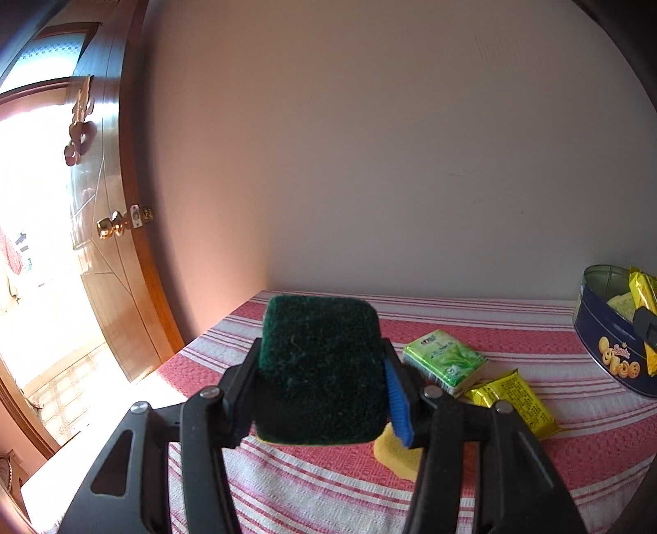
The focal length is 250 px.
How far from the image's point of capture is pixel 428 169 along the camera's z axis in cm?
31.4

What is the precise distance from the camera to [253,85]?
35.6 cm

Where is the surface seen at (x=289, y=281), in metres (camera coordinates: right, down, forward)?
(-0.063, 0.001, 0.485)

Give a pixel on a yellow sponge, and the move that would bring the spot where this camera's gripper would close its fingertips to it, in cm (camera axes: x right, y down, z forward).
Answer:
[396,456], offset (4.8, 7.6, -0.5)

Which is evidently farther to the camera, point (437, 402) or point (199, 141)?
point (199, 141)

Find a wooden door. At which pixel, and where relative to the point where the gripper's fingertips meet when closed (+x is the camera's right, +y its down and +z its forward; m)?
(111, 206), offset (-0.526, -0.222, 0.312)

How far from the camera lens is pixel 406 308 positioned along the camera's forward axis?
0.347 meters

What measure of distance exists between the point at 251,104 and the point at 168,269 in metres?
0.529

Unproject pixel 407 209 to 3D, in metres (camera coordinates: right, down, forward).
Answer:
(0.127, -0.107, 0.349)

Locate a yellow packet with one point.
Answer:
[515, 403]

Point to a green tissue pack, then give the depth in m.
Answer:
(446, 357), 0.199 m

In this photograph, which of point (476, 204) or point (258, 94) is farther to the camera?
point (258, 94)

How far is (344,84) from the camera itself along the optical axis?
30.5 centimetres

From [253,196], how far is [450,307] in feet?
1.288

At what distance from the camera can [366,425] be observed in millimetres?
83

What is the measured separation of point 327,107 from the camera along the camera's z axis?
1.089ft

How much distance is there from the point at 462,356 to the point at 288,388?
0.587 ft

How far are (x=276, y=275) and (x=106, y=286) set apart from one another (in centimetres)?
64.0

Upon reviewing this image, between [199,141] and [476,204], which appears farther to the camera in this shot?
[199,141]

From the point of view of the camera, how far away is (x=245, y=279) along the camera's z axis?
0.533 meters

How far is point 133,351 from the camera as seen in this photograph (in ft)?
2.307
